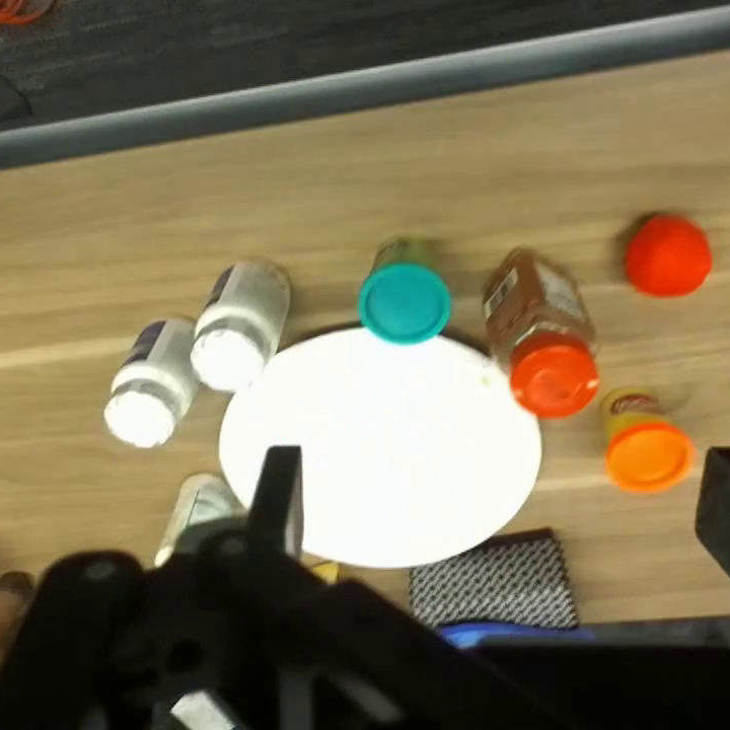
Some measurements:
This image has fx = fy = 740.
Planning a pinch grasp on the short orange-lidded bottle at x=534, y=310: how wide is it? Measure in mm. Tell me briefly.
Roughly 53 millimetres.
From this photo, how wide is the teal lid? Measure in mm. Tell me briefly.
Best guess: 51 millimetres.
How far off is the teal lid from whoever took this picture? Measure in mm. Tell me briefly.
Maybe 409 millimetres.
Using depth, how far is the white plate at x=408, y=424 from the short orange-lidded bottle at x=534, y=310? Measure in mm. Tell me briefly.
Looks like 167 millimetres.
